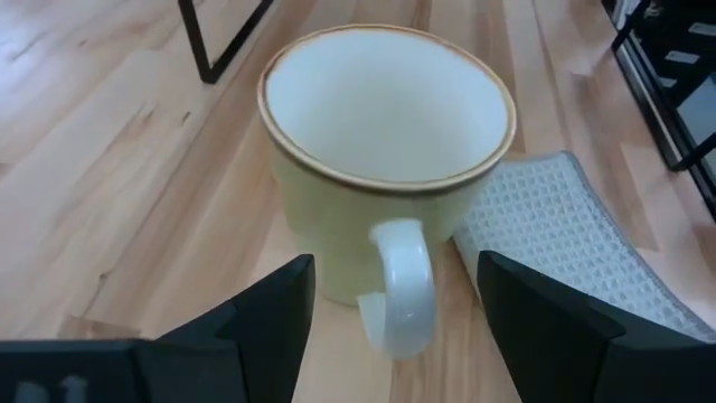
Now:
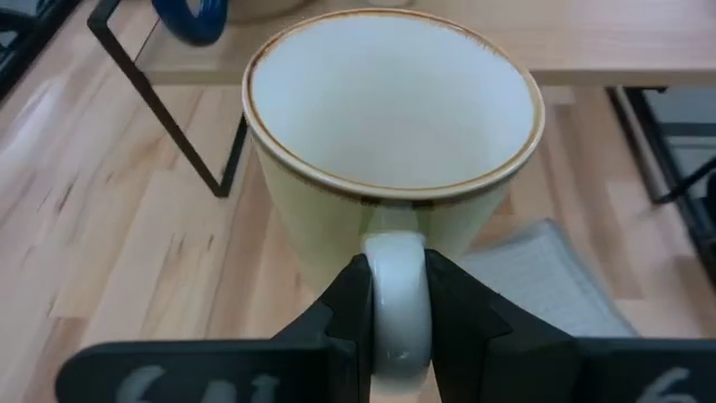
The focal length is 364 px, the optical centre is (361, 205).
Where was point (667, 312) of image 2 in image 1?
[683, 266]
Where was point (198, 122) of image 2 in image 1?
[198, 17]
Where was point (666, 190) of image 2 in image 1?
[679, 157]
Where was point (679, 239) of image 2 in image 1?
[695, 204]
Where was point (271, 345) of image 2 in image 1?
on the gripper
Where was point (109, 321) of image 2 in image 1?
[39, 170]
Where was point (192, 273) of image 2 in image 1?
[156, 142]
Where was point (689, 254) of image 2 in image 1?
[706, 221]
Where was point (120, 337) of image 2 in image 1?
[48, 188]
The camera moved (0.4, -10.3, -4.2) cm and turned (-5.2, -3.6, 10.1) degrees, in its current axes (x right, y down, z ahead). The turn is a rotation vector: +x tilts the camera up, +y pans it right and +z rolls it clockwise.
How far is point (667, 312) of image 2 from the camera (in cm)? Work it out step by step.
In image 1: (683, 266)
Lens distortion: small
Corrected for the turn = (683, 266) rotated by (5.2, 3.6, -10.1) degrees = (728, 173)
Parallax in y = 173 - 312 = -139 px
Pixels from centre = 173 - 205 = -32 px
Depth = (focal length × move down - pixels from centre × move ahead) / parallax = (364 × (-10.3) - (-32) × (-4.2)) / (-139) = (-3749.2 - 134.4) / (-139) = -3883.6 / (-139) = 27.9 cm
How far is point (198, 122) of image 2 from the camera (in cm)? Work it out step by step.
In image 1: (198, 17)
Lens distortion: small
Corrected for the turn = (198, 17) rotated by (5.2, 3.6, -10.1) degrees = (184, 10)
Parallax in y = 10 - 122 = -112 px
Pixels from centre = 10 - 205 = -195 px
Depth = (focal length × move down - pixels from centre × move ahead) / parallax = (364 × (-10.3) - (-195) × (-4.2)) / (-112) = (-3749.2 - 819) / (-112) = -4568.2 / (-112) = 40.8 cm
